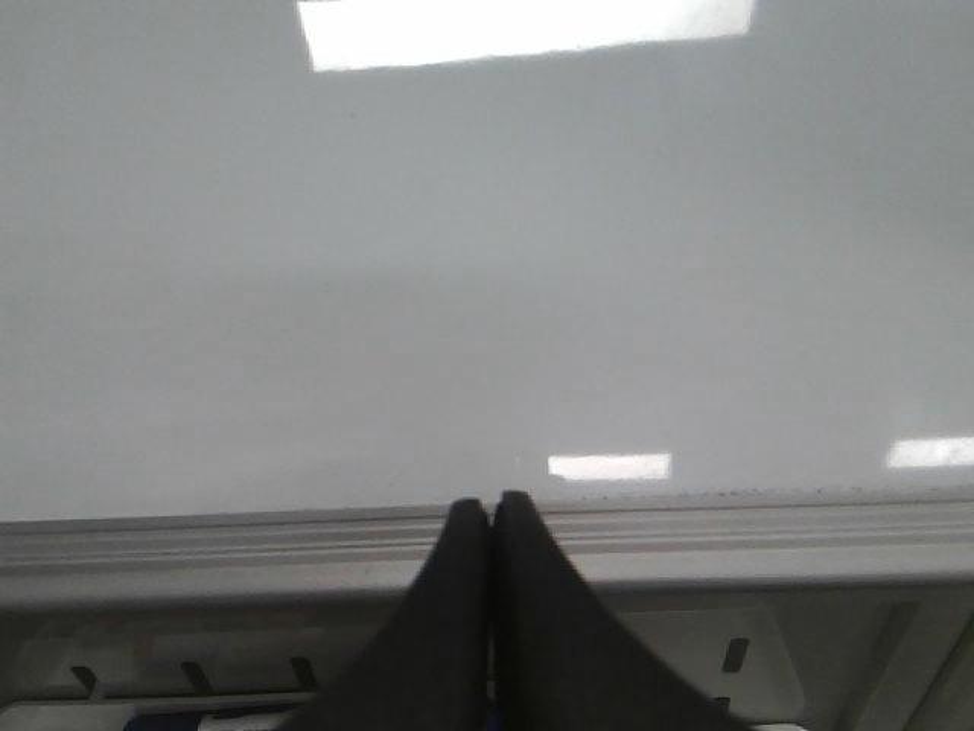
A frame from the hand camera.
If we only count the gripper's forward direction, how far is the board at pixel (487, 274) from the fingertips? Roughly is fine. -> 0.08 m
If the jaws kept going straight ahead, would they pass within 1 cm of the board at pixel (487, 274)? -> nope
